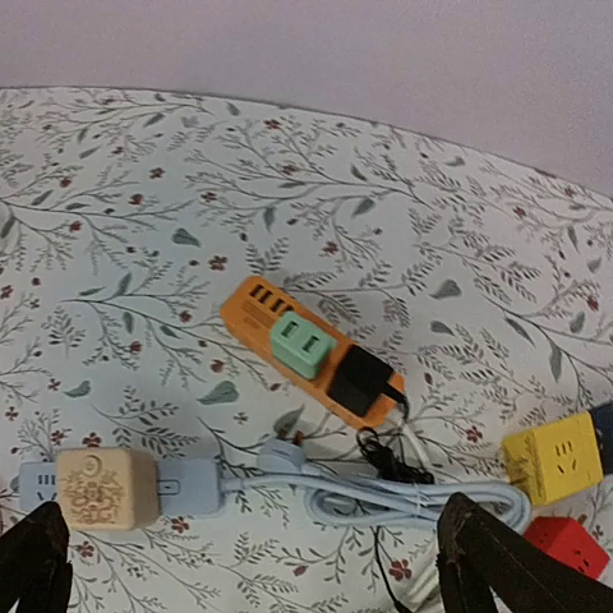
Held up as a printed transparency and seen from its reverse side, which side of the teal socket would the red plug cube seen at (558, 537) be on, left or right? Return JSON. -> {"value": "left"}
Which side edge of the image is the yellow cube seen at (553, 459) not nearer to than the teal socket, left or right? Return JSON. -> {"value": "left"}
Sweeping your gaze down the frame from its upper edge, which would you notice first, the teal socket or the red plug cube seen at (558, 537)? Return JSON. -> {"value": "the teal socket"}
If you slide a sheet of paper down over the printed photo from its top edge, which of the red plug cube seen at (558, 537) or the teal socket gets hidden first? Return JSON. -> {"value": "the teal socket"}
Tapping the red plug cube seen at (558, 537) on its right edge sends it which way, toward the centre or away from the centre of the image? Return JSON. -> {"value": "toward the centre"}
